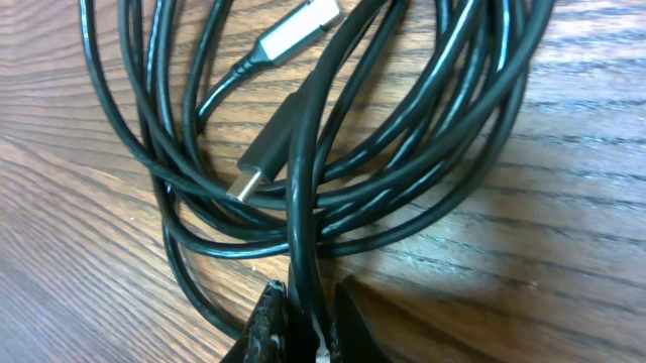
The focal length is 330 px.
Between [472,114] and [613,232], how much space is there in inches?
1.65

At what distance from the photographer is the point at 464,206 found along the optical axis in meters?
0.09

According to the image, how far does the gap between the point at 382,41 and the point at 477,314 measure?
8.1cm

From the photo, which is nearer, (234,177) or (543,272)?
(543,272)

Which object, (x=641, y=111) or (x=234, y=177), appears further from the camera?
(x=234, y=177)

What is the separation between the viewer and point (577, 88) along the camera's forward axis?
8.0 centimetres

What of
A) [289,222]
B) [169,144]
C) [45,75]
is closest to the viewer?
[289,222]

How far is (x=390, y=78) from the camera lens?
0.10 m

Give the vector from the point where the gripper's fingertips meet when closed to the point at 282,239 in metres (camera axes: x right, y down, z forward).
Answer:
(-0.011, -0.017, 0.004)

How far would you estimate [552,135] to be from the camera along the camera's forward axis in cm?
8.1

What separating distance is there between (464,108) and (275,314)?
0.07m

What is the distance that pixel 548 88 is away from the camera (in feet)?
0.27

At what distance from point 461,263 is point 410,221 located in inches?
0.69

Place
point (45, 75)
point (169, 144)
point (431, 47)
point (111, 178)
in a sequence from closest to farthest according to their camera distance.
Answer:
point (431, 47)
point (169, 144)
point (111, 178)
point (45, 75)

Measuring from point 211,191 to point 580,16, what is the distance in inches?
4.45

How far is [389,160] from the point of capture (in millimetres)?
91

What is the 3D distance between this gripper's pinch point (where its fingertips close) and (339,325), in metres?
0.03

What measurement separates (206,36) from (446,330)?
133mm

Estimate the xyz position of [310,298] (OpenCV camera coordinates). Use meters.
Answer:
(-0.002, 0.028, 0.077)

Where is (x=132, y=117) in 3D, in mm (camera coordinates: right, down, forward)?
(-89, -30, 154)

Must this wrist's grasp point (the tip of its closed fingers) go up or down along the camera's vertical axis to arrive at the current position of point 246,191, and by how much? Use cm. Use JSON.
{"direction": "up", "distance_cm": 3.2}

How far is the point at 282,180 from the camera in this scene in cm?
10.2

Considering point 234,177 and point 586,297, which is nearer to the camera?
point 586,297

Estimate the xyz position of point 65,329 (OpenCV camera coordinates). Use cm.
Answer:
(-13.1, 7.7, 16.6)

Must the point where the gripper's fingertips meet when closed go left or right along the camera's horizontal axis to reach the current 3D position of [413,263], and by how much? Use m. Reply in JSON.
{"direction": "right", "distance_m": 0.027}

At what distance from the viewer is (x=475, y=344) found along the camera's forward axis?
0.280 ft

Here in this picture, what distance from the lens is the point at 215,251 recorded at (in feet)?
0.35
